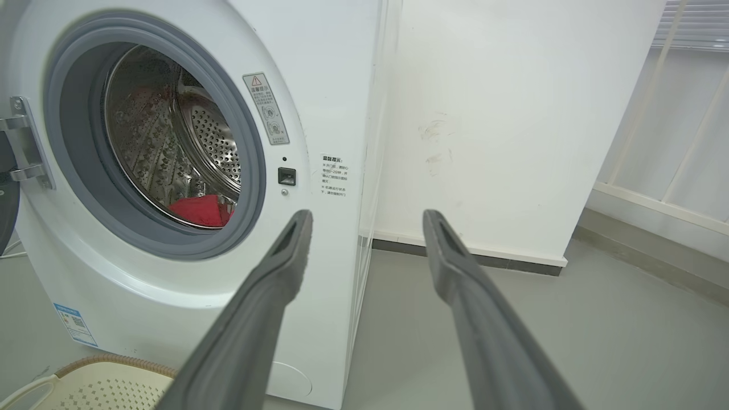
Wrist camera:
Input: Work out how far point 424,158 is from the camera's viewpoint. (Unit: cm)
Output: Roughly 91.4 cm from the viewpoint.
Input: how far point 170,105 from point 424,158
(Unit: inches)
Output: That's roughly 29.5 in.
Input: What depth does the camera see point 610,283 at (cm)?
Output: It's roughly 98.3 cm from the lens.
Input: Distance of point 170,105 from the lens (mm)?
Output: 746 mm from the camera.
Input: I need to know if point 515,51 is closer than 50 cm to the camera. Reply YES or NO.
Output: NO
